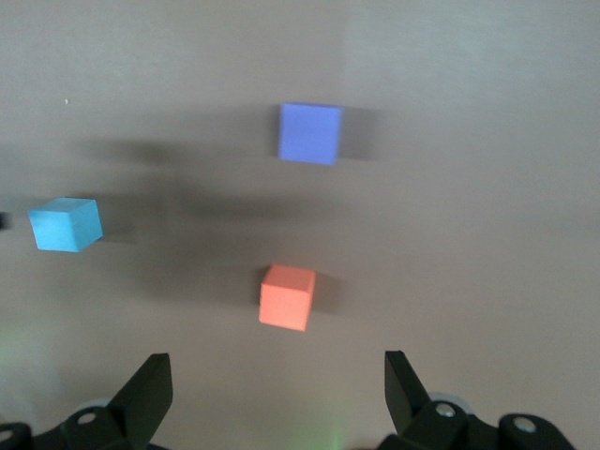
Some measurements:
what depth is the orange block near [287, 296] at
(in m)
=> 0.474 m
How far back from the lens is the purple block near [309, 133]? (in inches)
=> 15.2 in
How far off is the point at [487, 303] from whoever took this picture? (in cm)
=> 49.4 cm
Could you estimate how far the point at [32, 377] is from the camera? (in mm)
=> 728 mm
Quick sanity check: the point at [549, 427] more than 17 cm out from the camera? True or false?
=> false
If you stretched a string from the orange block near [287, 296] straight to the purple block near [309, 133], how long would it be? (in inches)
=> 8.3 in
